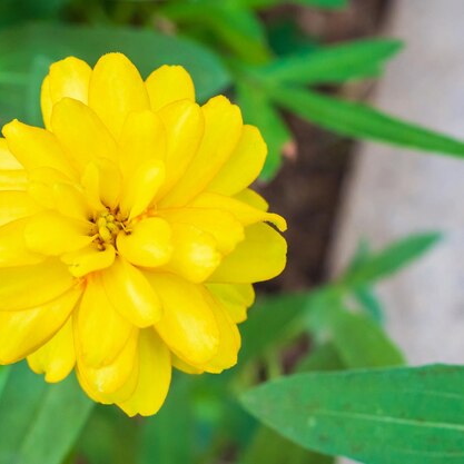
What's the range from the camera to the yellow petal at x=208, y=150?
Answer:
It's roughly 19.5 cm from the lens.
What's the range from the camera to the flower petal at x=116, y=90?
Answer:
It's roughly 19.7 cm from the lens.
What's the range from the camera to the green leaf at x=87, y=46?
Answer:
It's roughly 27.8 cm from the lens.
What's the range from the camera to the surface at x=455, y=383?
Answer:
It's roughly 21.3 cm from the lens.
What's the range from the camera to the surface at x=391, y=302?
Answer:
It's roughly 36.4 cm from the lens.
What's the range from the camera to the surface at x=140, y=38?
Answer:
It's roughly 27.6 cm from the lens.
